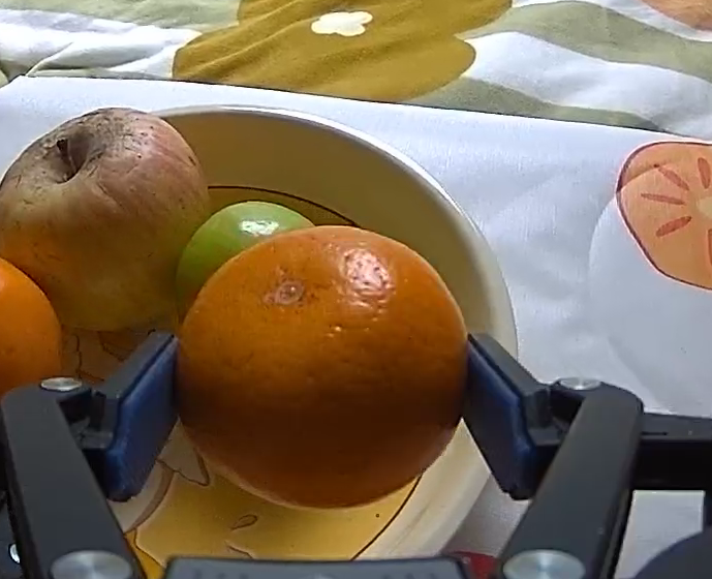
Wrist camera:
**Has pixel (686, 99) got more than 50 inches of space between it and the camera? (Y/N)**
N

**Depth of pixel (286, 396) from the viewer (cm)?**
about 12.4 centimeters

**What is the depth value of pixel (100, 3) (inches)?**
about 28.5 inches

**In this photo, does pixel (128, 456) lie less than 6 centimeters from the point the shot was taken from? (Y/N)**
N

